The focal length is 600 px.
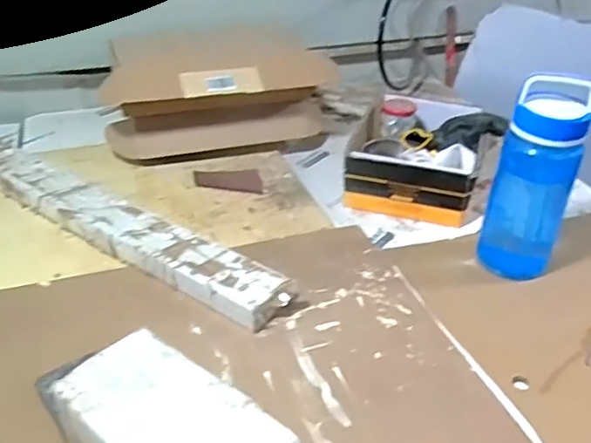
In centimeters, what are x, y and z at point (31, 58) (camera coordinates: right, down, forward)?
(-58.2, -35.9, 132.0)

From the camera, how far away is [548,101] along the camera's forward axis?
78.0 cm

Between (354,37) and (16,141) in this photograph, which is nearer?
(16,141)

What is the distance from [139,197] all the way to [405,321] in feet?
1.68

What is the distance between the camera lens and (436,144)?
3.572 ft

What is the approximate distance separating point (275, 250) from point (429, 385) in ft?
0.99

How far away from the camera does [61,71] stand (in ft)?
4.41

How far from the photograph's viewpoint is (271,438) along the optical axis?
1.529 feet

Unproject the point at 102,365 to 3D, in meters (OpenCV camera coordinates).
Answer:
(-0.170, 0.127, 0.526)

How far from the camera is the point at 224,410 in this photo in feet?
1.60

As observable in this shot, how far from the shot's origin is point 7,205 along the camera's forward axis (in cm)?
97.7

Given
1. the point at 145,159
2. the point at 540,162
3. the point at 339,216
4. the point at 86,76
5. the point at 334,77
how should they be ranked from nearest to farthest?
1. the point at 540,162
2. the point at 339,216
3. the point at 145,159
4. the point at 86,76
5. the point at 334,77

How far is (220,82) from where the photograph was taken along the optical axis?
3.490 ft

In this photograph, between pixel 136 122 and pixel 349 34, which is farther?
pixel 349 34

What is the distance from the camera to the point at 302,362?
2.319ft

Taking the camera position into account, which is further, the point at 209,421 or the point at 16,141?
the point at 16,141

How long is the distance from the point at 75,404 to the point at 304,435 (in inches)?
9.25

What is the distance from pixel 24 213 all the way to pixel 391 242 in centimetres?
58.9

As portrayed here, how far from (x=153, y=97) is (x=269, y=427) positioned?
716 millimetres

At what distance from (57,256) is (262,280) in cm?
32.0

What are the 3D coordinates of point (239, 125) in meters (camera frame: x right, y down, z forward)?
(-0.109, -0.187, 1.162)

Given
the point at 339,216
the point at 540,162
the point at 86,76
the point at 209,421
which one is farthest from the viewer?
the point at 86,76

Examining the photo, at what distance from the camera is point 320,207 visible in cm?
102.5
